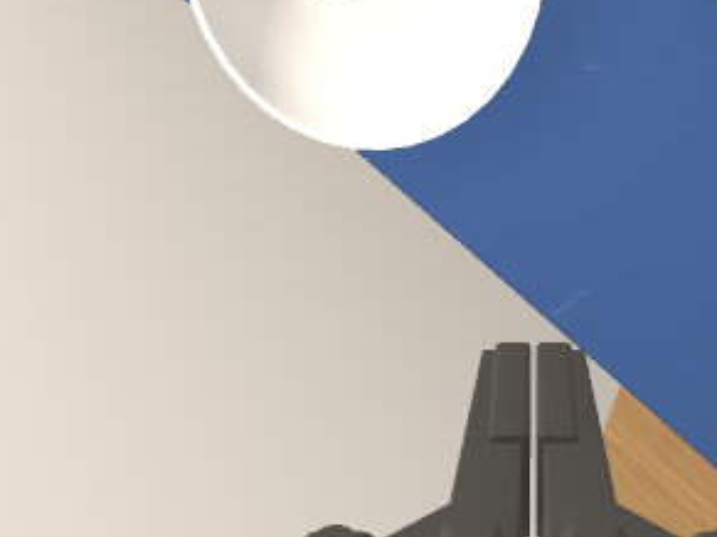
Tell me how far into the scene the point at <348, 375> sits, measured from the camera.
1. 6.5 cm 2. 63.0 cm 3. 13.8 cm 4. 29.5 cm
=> 2
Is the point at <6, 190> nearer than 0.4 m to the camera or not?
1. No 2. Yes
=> 1
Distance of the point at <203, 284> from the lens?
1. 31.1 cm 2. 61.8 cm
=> 2
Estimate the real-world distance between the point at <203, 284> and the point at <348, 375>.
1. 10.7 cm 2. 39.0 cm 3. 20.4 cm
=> 1
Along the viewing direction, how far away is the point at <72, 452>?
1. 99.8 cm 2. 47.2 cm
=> 2
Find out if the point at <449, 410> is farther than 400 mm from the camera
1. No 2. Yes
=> 2
